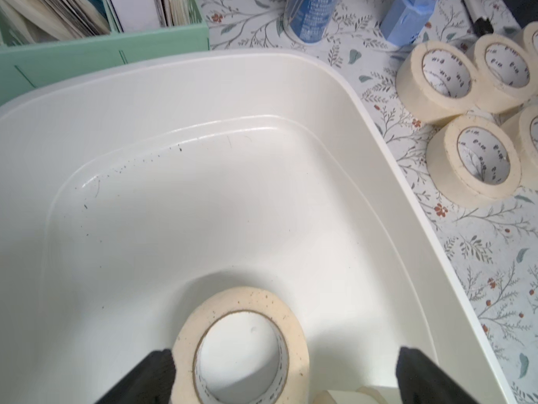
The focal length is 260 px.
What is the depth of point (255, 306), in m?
0.234
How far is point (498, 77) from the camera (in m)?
0.431
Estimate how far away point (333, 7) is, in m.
0.347
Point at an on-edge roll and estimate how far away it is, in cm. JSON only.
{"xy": [472, 155], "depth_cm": 38.6}
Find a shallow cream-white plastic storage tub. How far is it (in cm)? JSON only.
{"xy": [157, 183], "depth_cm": 28.4}
